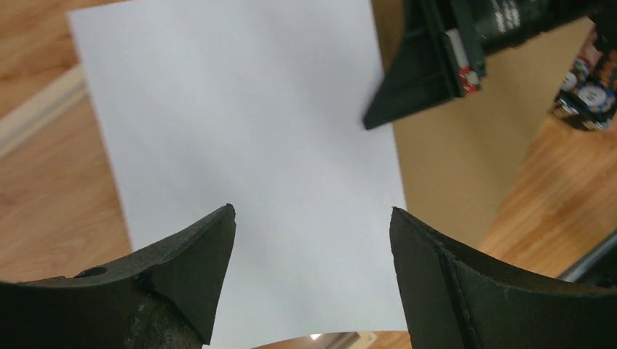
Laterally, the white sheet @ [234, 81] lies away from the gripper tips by 81 mm to the left.
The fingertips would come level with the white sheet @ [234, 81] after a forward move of 197 mm.
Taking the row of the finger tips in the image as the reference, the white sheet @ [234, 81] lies above it.
